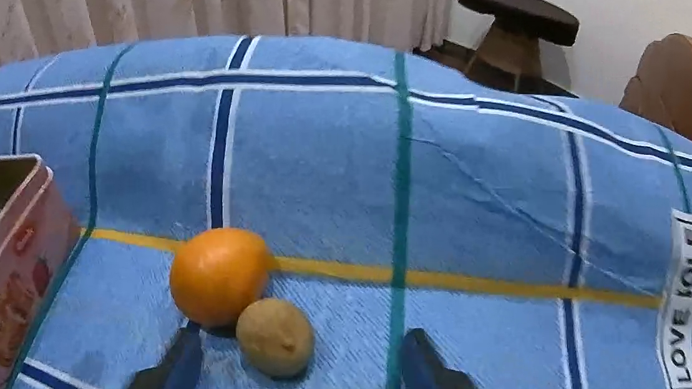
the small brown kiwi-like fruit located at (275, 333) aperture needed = 2.7 cm
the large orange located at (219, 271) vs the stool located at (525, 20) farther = The stool
